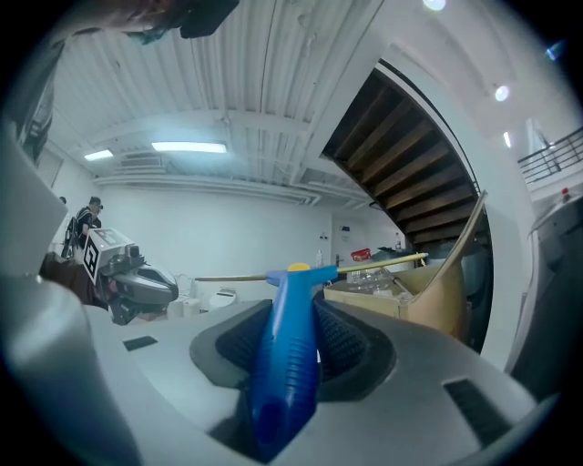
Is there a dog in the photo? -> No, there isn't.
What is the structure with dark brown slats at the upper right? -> It is the underside of a staircase.
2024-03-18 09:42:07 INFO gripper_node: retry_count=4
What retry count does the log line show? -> 4
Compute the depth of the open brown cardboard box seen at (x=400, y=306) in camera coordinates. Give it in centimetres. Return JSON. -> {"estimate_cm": 26}
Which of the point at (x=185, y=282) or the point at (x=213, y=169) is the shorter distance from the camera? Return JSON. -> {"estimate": "point at (x=185, y=282)"}
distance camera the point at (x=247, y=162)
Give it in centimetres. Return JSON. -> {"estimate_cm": 232}
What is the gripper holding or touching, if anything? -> A blue plastic handle-shaped object.
